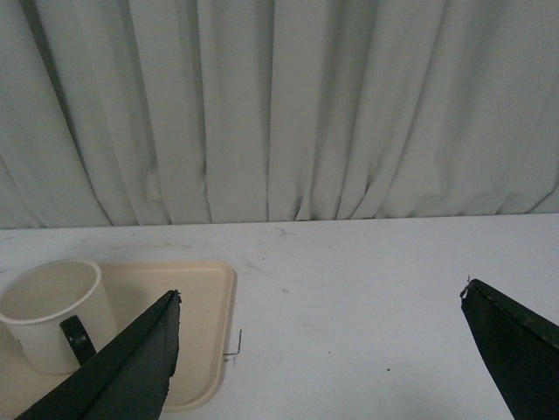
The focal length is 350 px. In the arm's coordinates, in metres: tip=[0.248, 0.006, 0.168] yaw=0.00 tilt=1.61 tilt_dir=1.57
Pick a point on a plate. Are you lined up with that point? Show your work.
Plate: pixel (188, 298)
Spot straight below the gripper: below the image
Gap right in the image ≈ -0.135 m
Gap up in the image ≈ 0.278 m
Image right, in the arm's axes = (cos(yaw), sin(yaw)) = (cos(0.00), sin(0.00)) = (1.000, 0.000)
Image up, in the arm's axes = (-sin(yaw), cos(yaw)) = (0.000, 1.000)
Move = gap right × image right + gap up × image up = -0.135 × (1.000, 0.000) + 0.278 × (0.000, 1.000) = (-0.135, 0.278) m
Goal = tip + move = (0.248, 0.006) + (-0.135, 0.278) = (0.113, 0.284) m
Distance to move = √((-0.135)² + 0.278²) = 0.309 m
Lined up (within 0.02 m)? 0.309 ≥ 0.02, so no
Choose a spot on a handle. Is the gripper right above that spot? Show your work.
Handle: pixel (77, 338)
Spot straight below the gripper: below the image
Gap right in the image ≈ -0.198 m
Gap up in the image ≈ 0.149 m
Image right, in the arm's axes = (cos(yaw), sin(yaw)) = (cos(0.00), sin(0.00)) = (1.000, 0.000)
Image up, in the arm's axes = (-sin(yaw), cos(yaw)) = (0.000, 1.000)
Move = gap right × image right + gap up × image up = -0.198 × (1.000, 0.000) + 0.149 × (0.000, 1.000) = (-0.198, 0.149) m
Goal = tip + move = (0.248, 0.006) + (-0.198, 0.149) = (0.050, 0.155) m
Distance to move = √((-0.198)² + 0.149²) = 0.248 m
Lined up (within 0.02 m)? 0.248 ≥ 0.02, so no
